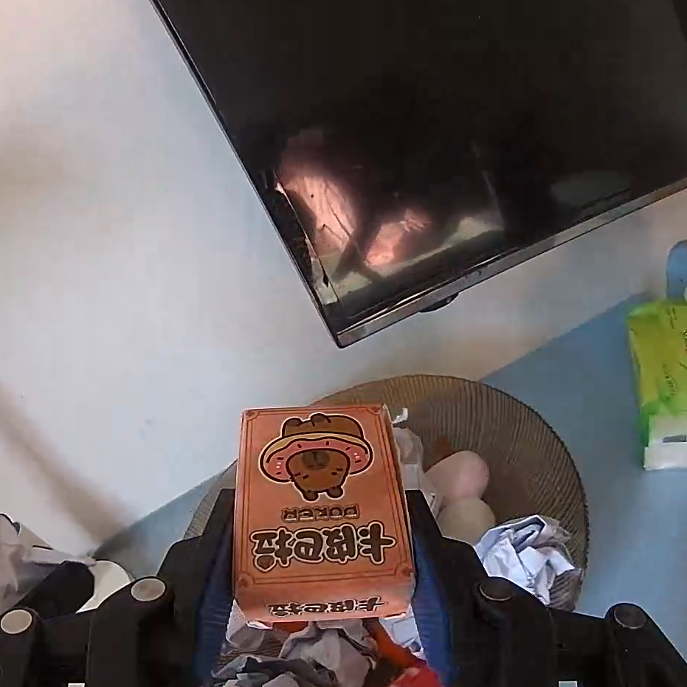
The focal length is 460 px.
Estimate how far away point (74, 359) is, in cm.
33.0
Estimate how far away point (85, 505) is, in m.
0.410
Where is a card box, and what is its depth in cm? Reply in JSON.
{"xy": [322, 513], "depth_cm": 9.7}
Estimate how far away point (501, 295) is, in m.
0.365
